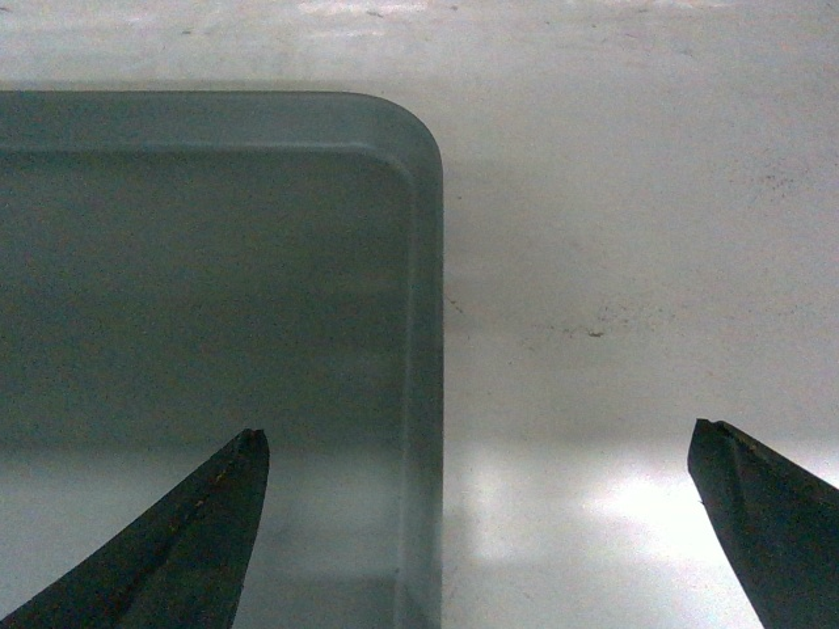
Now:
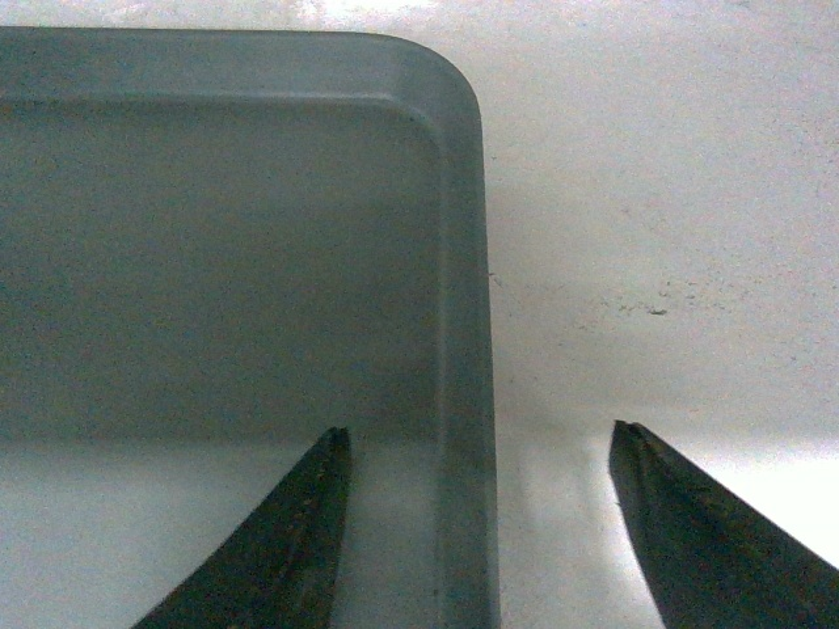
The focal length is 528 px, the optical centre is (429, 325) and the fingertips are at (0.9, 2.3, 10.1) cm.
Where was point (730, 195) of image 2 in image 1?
[665, 229]
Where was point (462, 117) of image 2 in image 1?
[426, 162]
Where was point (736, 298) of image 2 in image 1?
[664, 320]
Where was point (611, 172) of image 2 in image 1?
[562, 209]
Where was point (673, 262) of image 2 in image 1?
[611, 290]
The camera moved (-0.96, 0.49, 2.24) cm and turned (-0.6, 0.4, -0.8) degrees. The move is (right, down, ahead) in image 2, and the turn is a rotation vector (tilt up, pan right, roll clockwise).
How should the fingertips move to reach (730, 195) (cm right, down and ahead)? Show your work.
In image 1: (665, 229)
Lens distortion: small
With the camera's turn undone = (665, 229) rotated by (0.6, -0.4, 0.8) degrees = (662, 227)
Shift in x = 662 - 730 = -68 px
Pixels from centre = 662 - 429 = 233 px
Depth = (focal length · move right - pixels from centre · move ahead) / shift = (528 · (-0.96) - 233 · 2.24) / (-68) = (-506.88 - 521.92) / (-68) = -1028.8 / (-68) = 15.1 cm
Right of the camera = (x - centre x) · depth / focal length = (730 - 429) · 15.1 / 528 = 8.6 cm
Down from the camera = (y - centre y) · depth / focal length = (195 - 325) · 15.1 / 528 = -3.7 cm
From the fingertips = (right, down, depth) - fingertips = (8.6, -3.7, 15.1) - (0.9, 2.3, 10.1) = (7.7, -6.0, 5.0) cm
Would the fingertips close on that exact spot? no
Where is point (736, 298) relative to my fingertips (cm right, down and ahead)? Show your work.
In image 1: (664, 320)
Lens distortion: small
With the camera's turn undone = (664, 320) rotated by (0.6, -0.4, 0.8) degrees = (660, 318)
Shift in x = 660 - 736 = -76 px
Pixels from centre = 660 - 429 = 231 px
Depth = (focal length · move right - pixels from centre · move ahead) / shift = (528 · (-0.96) - 231 · 2.24) / (-76) = (-506.88 - 517.44) / (-76) = -1024.32 / (-76) = 13.5 cm
Right of the camera = (x - centre x) · depth / focal length = (736 - 429) · 13.5 / 528 = 7.8 cm
Down from the camera = (y - centre y) · depth / focal length = (298 - 325) · 13.5 / 528 = -0.7 cm
From the fingertips = (right, down, depth) - fingertips = (7.8, -0.7, 13.5) - (0.9, 2.3, 10.1) = (6.9, -3.0, 3.4) cm
Would the fingertips close on that exact spot? no
